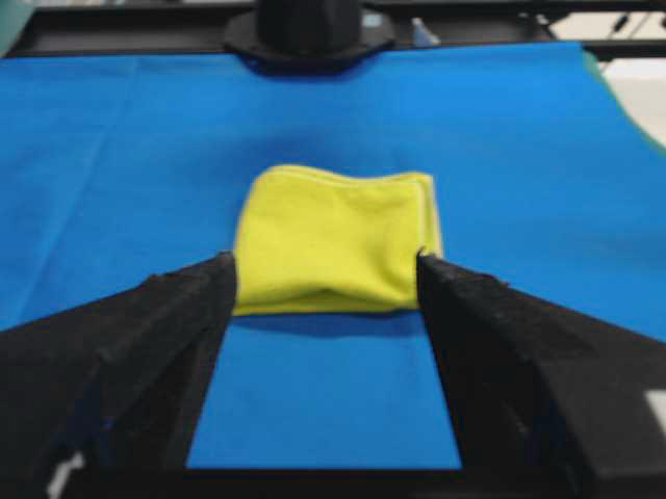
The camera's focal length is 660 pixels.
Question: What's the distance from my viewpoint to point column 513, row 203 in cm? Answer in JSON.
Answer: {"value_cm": 52.1}

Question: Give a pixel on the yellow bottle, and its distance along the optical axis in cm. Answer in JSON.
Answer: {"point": null, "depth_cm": null}

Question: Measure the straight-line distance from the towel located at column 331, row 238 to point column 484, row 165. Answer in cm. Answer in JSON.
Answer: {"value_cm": 17.4}

